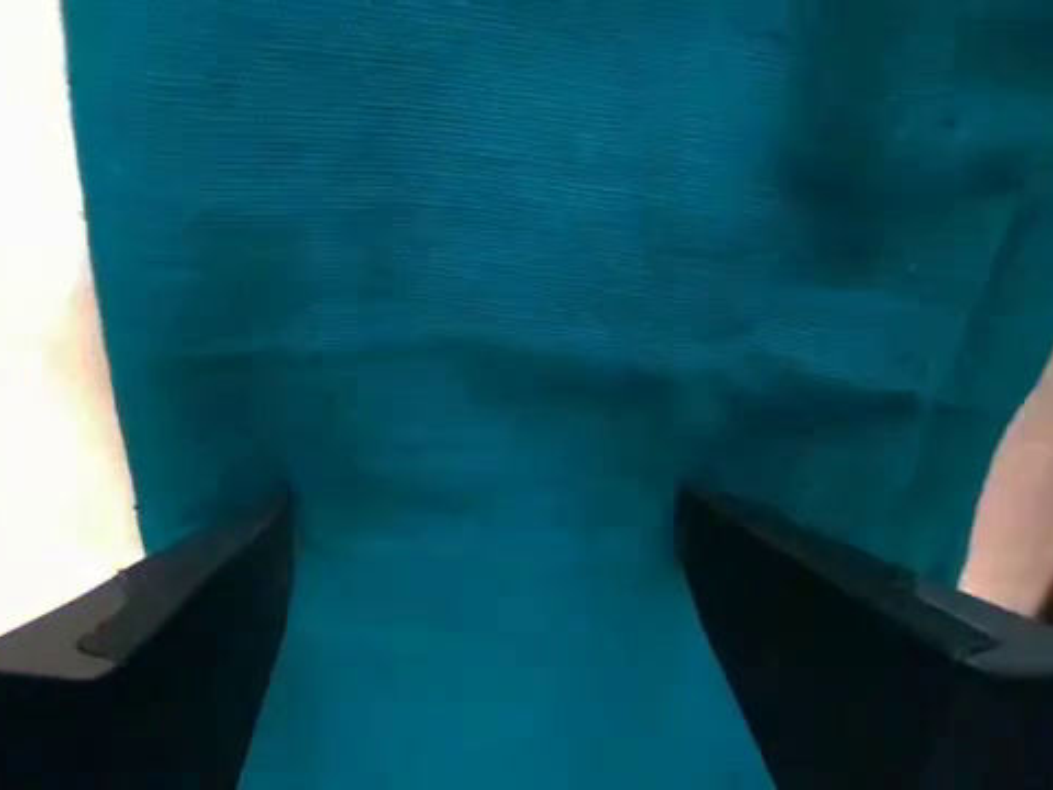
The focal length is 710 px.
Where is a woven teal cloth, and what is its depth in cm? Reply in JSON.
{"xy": [472, 330], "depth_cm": 9.6}
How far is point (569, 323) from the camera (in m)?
0.096
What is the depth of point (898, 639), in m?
0.063
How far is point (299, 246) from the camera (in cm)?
9.2
